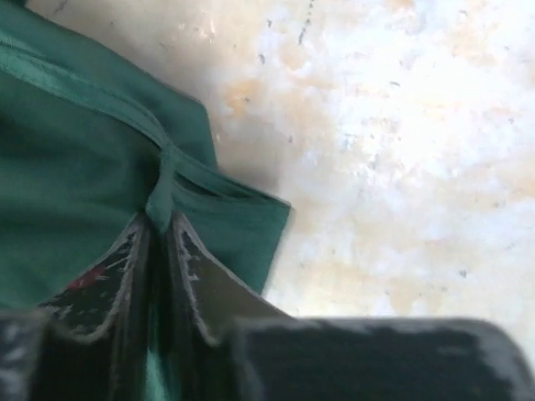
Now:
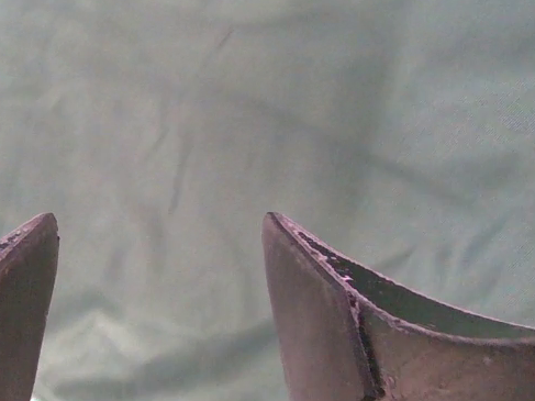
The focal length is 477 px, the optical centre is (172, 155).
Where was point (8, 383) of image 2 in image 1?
on the gripper
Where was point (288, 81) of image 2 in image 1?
out of view
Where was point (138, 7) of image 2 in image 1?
out of view
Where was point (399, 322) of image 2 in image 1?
on the gripper
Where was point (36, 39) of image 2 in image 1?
out of view
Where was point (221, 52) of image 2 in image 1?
out of view
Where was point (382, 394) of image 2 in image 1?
on the gripper
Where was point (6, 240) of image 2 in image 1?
on the gripper
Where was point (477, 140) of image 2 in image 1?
out of view
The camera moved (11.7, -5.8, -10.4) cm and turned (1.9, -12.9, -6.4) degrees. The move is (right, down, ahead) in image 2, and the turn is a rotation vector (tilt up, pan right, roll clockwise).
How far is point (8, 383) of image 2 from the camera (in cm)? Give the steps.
Same point in image 1: it moves with the camera, so can't triangulate
Estimated depth ≈ 10.2 cm
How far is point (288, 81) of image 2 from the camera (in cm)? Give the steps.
Same point in image 1: out of view, so can't triangulate
Estimated depth ≈ 19.6 cm
